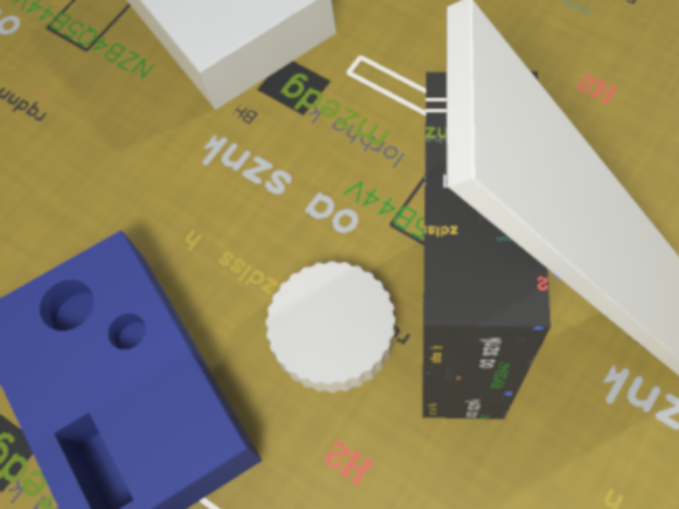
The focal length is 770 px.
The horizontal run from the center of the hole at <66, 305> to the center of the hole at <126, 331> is 30 millimeters.
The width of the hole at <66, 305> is 23 millimeters.
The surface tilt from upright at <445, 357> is 0°.
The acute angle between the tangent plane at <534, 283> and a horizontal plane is 0°.
